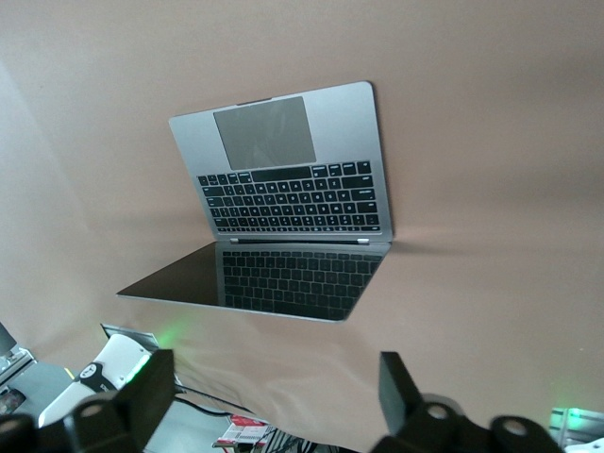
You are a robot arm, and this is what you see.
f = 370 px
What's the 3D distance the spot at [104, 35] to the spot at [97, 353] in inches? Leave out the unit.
35.4
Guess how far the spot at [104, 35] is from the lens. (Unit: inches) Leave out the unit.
20.1
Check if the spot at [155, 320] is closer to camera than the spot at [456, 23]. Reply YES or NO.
NO
